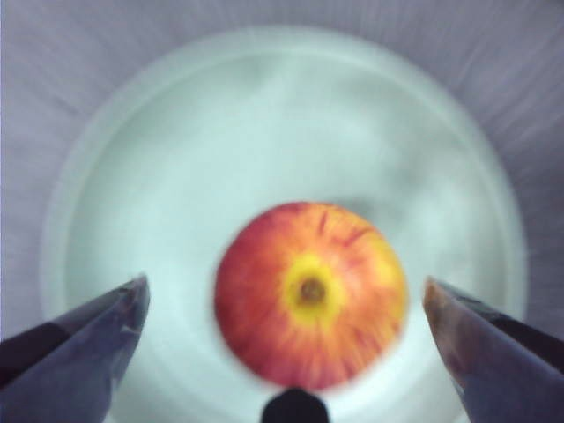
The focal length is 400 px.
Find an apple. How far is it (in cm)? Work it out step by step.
Position in the image: (310, 301)
Edge pixels: (243, 361), (375, 229)
Apparent size = √((375 - 243)² + (361 - 229)²) = 187 px
Real size ≈ 5.6 cm
Distance = focal length · real size / apparent size = 400 · 5.6 / 187 = 12.0 cm
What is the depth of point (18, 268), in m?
0.198
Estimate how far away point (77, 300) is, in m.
0.194
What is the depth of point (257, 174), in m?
0.191
